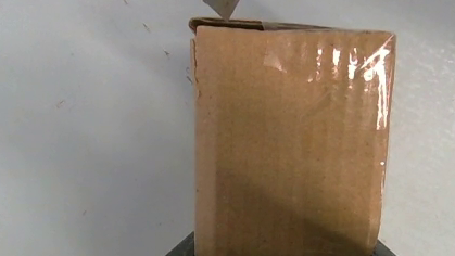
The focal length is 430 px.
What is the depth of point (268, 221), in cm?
11.5
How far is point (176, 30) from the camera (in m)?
0.200
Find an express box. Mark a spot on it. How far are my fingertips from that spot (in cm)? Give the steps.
Where the fingertips would meet: at (284, 231), depth ≈ 14.9 cm
Express box: at (288, 243), depth ≈ 11.6 cm
Ahead = object depth − fingertip depth = 11.6 − 14.9 = -3.3 cm
Right of the fingertips ≈ 0.2 cm
Down from the fingertips ≈ -0.1 cm
Total distance = √(ahead² + right² + down²) = √((-3.3)² + 0.2² + (-0.1)²) = 3.3 cm
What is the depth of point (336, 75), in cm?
11.0
